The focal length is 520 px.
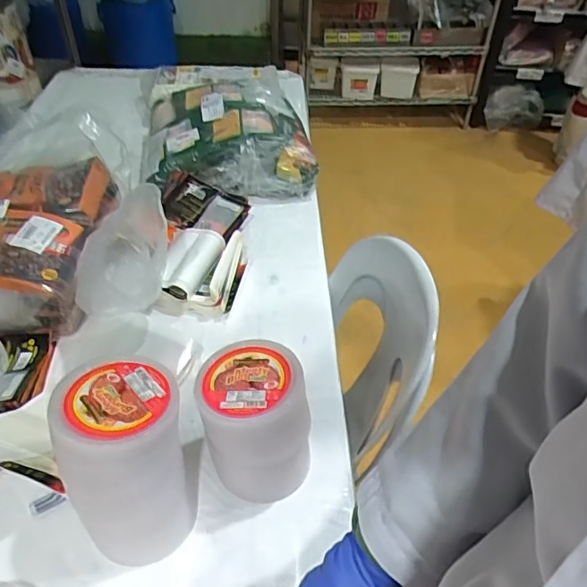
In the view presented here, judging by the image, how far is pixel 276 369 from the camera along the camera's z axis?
581 millimetres

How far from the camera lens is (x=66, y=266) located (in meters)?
0.796

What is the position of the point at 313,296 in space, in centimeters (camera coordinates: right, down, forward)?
(3.5, 0.5, 90.4)

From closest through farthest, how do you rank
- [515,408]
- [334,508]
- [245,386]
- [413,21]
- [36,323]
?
1. [515,408]
2. [245,386]
3. [334,508]
4. [36,323]
5. [413,21]

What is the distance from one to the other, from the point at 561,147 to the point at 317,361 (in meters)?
2.245

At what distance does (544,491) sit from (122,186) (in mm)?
972

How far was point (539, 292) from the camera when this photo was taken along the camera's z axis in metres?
0.346

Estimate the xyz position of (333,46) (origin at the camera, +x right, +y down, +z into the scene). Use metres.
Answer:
(0.202, -1.250, 2.633)

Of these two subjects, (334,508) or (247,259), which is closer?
(334,508)

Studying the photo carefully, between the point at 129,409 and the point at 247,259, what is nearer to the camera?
the point at 129,409

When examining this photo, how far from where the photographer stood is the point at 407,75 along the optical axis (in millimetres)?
2690

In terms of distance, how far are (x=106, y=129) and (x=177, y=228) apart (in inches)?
10.07

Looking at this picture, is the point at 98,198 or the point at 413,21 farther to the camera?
the point at 413,21

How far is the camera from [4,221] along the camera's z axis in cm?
81.8

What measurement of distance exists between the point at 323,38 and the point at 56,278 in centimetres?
226.3

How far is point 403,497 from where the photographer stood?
37.6 centimetres

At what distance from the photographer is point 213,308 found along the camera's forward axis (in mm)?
855

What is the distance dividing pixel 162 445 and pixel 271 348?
0.166 m

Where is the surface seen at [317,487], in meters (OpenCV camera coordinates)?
(0.030, 0.242, 0.647)

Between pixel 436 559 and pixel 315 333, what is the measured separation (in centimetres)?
49.4

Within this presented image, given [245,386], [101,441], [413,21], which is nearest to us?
[101,441]

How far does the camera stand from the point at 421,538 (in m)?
0.363

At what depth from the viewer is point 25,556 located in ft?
1.893
